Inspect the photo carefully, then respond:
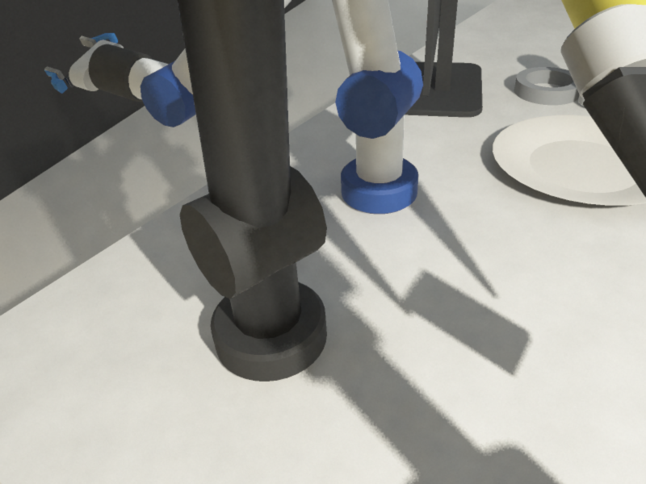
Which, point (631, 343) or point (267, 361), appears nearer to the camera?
point (267, 361)

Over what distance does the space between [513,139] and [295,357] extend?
19.54 inches

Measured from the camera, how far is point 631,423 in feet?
1.444

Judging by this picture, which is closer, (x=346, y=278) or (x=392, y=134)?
(x=346, y=278)

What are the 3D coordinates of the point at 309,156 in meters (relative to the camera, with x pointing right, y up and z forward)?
(-0.020, 0.126, 0.811)

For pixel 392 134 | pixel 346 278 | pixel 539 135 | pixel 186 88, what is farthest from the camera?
pixel 539 135

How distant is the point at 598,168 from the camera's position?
734 mm

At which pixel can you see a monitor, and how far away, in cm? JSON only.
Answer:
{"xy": [463, 77], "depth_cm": 99.0}

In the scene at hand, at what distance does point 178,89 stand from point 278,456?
0.486 meters

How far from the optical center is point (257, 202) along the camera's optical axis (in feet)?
1.291

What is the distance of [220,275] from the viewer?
42.7 centimetres

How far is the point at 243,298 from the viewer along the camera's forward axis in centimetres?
46.0

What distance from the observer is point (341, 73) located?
3555 mm

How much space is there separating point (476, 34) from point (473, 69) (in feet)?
0.773

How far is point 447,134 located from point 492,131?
6.9 cm

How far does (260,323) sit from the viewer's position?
0.475m

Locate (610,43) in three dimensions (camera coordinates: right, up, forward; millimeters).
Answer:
(140, 96, 267)

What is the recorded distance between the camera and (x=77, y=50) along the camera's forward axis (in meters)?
2.772
